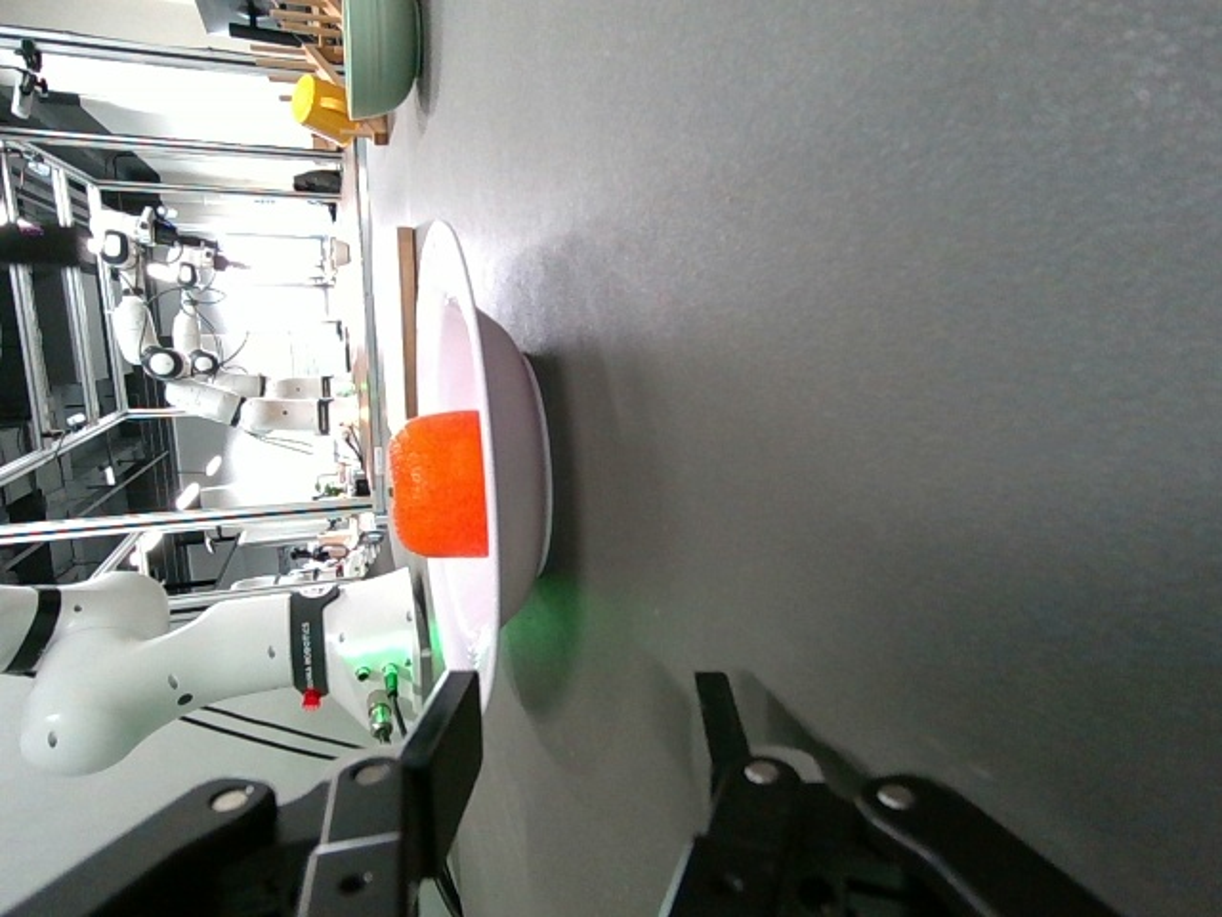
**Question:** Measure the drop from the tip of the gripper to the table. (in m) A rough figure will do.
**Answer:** 0.04 meters

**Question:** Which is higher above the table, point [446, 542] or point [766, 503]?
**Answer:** Point [446, 542]

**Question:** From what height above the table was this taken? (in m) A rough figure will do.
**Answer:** 0.08 meters

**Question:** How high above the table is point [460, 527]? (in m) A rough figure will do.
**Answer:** 0.04 meters

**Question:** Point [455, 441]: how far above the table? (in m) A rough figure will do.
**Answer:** 0.04 meters

